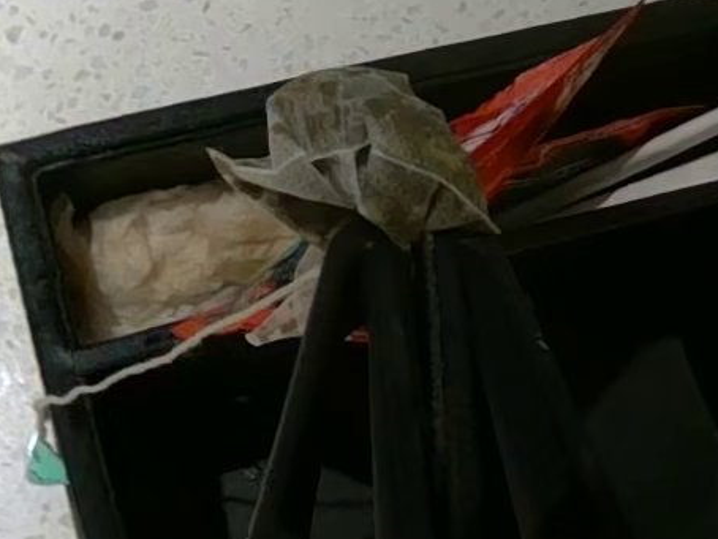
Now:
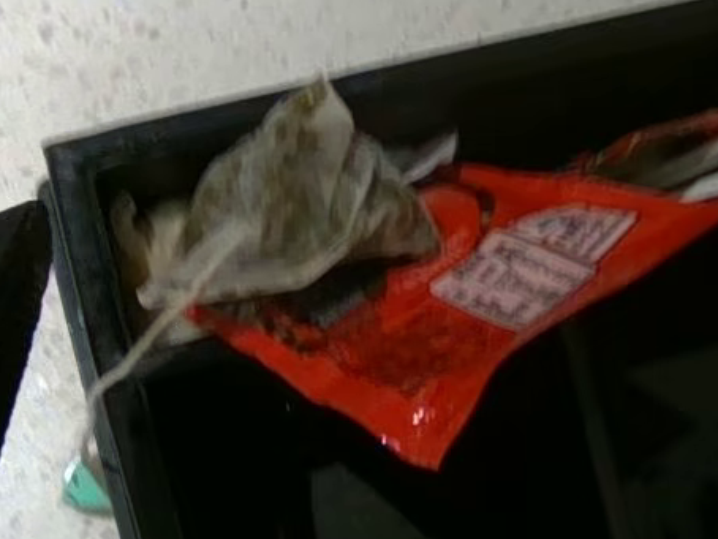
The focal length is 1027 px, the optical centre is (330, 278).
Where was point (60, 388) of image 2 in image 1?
[21, 378]
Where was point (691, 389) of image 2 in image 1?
[633, 383]
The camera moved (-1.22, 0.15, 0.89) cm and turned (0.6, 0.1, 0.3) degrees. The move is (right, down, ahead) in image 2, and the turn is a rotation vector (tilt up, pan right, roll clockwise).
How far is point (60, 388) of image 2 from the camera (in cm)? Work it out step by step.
In image 1: (21, 378)
Lens distortion: small
Corrected for the turn = (21, 378) rotated by (-0.6, -0.1, -0.3) degrees = (19, 391)
Disparity in x = 19 - 60 = -41 px
Pixels from centre = 19 - 330 = -311 px
Depth = (focal length * move right - pixels from centre * move ahead) / disparity = (1027 * (-1.22) - (-311) * 0.89) / (-41) = (-1252.94 - (-276.79)) / (-41) = -976.15 / (-41) = 23.8 cm
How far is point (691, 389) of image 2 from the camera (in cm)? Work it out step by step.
In image 1: (633, 383)
Lens distortion: small
Corrected for the turn = (633, 383) rotated by (-0.6, -0.1, -0.3) degrees = (632, 392)
Disparity in x = 632 - 691 = -59 px
Pixels from centre = 632 - 330 = 302 px
Depth = (focal length * move right - pixels from centre * move ahead) / disparity = (1027 * (-1.22) - 302 * 0.89) / (-59) = (-1252.94 - 268.78) / (-59) = -1521.72 / (-59) = 25.8 cm
